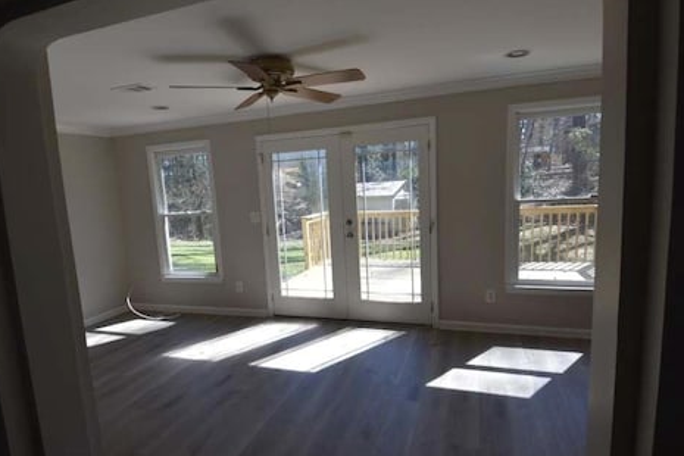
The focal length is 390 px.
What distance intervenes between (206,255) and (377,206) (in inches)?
90.1

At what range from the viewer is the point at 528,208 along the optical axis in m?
3.73

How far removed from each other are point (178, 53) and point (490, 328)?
3564 millimetres

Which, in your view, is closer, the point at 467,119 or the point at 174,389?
the point at 174,389

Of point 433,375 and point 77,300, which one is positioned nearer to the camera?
point 77,300

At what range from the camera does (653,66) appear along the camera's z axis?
78 centimetres

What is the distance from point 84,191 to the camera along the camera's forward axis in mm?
4523

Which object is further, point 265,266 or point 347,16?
point 265,266

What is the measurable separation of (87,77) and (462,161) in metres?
3.19

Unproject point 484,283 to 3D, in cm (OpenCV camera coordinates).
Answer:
(139, 55, 387)

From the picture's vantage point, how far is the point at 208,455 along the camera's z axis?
214 centimetres

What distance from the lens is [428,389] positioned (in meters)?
2.83

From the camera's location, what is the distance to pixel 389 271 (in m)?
4.15

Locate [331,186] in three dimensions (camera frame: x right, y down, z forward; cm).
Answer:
(-12, -44, 418)

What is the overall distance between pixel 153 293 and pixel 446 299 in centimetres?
372

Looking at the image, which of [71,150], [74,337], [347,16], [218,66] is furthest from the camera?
[71,150]

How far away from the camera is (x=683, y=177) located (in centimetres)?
71

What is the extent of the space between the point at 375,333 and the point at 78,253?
3.58 meters

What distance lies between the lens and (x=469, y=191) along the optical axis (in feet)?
12.5

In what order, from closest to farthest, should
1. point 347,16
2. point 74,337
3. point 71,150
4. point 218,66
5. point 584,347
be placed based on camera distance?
point 74,337, point 347,16, point 218,66, point 584,347, point 71,150

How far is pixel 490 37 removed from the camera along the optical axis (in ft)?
8.31

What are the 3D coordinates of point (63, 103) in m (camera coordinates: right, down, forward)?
(-2.50, -1.11, 3.40)

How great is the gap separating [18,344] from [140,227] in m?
3.99
